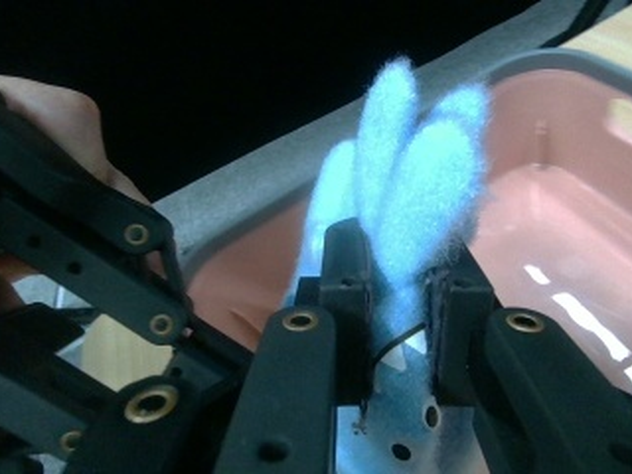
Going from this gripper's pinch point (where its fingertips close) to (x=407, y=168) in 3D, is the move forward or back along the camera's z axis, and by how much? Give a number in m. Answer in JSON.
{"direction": "back", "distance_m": 0.033}

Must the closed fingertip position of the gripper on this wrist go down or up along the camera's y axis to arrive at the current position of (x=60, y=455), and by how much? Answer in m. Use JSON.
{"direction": "down", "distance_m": 0.046}

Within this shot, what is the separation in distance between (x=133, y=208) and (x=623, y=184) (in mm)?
271

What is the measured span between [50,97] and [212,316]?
17.5 centimetres

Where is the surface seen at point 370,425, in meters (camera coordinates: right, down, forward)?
(0.011, 0.038, 0.086)

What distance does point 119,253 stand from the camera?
0.089 meters

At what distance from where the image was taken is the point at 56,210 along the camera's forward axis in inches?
3.34

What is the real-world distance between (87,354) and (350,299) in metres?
0.343

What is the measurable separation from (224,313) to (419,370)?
20.3 cm

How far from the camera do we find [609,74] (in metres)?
0.217

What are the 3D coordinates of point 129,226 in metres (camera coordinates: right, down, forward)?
(-0.036, -0.002, 0.086)

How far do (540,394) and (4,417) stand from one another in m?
0.116

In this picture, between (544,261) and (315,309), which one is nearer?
(315,309)

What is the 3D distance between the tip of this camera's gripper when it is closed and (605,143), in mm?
210

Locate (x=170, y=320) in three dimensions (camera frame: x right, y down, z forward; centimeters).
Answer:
(-3.0, 1.7, 9.1)

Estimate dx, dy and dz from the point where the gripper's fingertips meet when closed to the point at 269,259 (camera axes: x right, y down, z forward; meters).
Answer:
(-0.045, 0.008, 0.159)

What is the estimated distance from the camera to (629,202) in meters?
0.246

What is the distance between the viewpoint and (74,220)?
0.087 m

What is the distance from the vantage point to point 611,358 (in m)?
0.212

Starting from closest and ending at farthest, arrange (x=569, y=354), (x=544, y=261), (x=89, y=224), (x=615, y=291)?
(x=569, y=354) < (x=89, y=224) < (x=615, y=291) < (x=544, y=261)

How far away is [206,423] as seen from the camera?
0.060 meters

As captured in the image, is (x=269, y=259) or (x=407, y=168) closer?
(x=407, y=168)

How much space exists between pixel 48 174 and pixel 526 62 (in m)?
0.255

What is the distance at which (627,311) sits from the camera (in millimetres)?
221

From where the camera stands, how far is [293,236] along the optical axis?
0.267m

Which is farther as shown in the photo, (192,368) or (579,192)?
(579,192)

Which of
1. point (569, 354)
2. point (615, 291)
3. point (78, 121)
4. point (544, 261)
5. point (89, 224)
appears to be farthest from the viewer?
point (544, 261)
